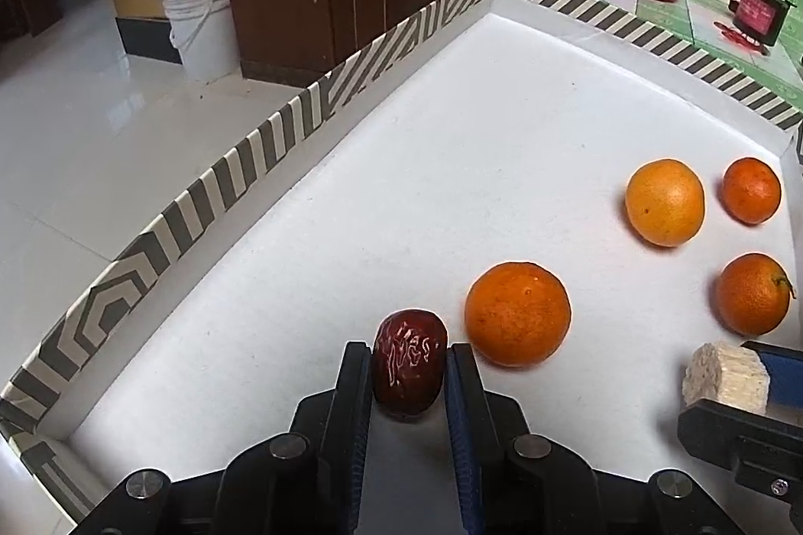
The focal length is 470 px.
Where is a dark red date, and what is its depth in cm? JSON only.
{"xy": [409, 372], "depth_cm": 11.5}
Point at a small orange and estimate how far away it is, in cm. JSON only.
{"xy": [752, 189], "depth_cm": 17.4}
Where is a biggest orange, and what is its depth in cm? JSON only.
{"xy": [515, 312], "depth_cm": 12.3}
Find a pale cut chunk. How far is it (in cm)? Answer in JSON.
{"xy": [726, 375], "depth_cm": 10.7}
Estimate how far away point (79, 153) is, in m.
1.379
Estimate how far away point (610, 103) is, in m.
0.233
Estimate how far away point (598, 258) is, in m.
0.167
